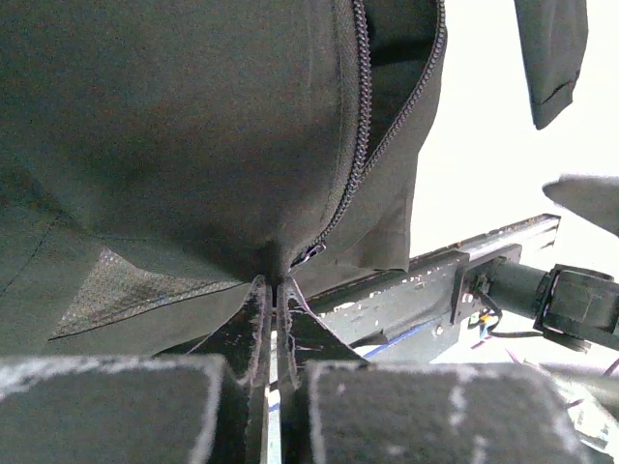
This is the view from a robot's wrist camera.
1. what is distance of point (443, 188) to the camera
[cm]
Roughly 42.3 cm.
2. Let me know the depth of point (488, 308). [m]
I'd say 0.583 m.
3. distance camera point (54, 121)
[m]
Depth: 0.123 m.
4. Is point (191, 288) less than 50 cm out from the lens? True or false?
True
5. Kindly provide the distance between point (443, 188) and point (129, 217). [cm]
Approximately 34.9 cm.
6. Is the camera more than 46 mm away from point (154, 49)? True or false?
True
